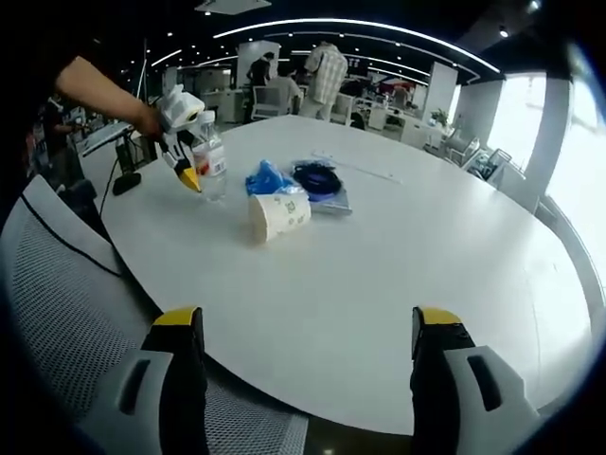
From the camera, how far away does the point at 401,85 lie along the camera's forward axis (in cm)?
410.4

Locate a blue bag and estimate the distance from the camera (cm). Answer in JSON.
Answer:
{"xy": [268, 177], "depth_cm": 40.1}

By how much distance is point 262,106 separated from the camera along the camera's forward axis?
88.64 inches

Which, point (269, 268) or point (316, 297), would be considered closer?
point (316, 297)

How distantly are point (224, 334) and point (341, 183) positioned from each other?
1.226ft

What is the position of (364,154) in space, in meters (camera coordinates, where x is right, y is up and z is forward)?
(0.214, 0.259, 0.685)

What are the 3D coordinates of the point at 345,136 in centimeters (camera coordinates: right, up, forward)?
(18.1, 40.3, 85.0)

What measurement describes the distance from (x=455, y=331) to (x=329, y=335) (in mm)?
159

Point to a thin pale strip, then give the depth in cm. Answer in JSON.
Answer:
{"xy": [365, 163], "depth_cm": 61.3}

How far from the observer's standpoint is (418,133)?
2.429 meters

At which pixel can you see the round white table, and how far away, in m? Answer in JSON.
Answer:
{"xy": [407, 265], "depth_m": 0.293}

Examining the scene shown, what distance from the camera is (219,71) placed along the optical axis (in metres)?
4.166

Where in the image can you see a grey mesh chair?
[66, 303]

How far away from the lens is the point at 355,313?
0.742ft

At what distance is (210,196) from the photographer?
350 mm

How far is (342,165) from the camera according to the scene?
0.576 metres

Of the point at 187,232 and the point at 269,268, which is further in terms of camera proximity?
the point at 187,232

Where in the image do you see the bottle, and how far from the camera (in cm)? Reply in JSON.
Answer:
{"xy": [210, 156], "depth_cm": 30.6}

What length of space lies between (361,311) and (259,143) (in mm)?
632

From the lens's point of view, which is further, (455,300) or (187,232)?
(187,232)

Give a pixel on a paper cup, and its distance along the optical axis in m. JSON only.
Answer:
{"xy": [279, 213], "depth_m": 0.288}

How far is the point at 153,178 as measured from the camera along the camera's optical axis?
0.429 metres

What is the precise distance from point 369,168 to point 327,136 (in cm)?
33.3
